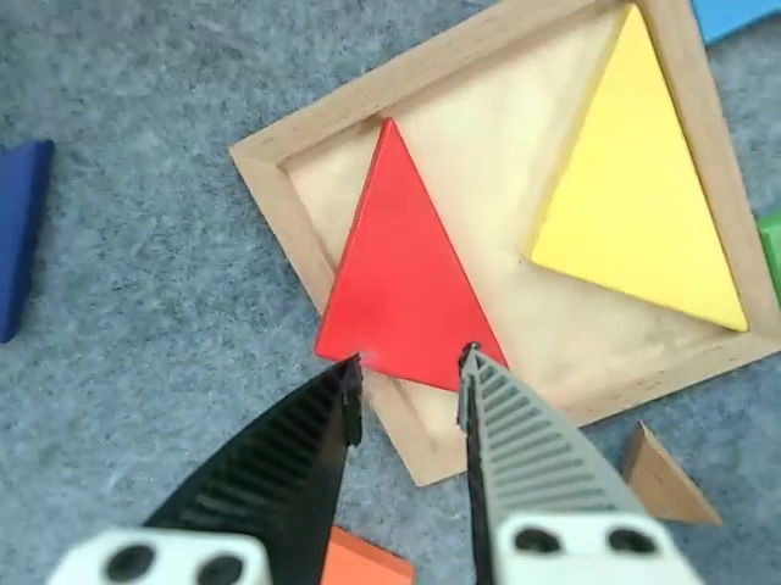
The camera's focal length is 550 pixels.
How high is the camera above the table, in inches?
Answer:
approx. 6.4 inches
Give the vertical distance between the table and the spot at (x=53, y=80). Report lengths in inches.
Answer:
approx. 0.0 inches
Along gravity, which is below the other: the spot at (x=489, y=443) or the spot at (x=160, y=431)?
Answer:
the spot at (x=160, y=431)
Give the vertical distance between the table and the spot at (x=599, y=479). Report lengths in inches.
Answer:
approx. 3.5 inches
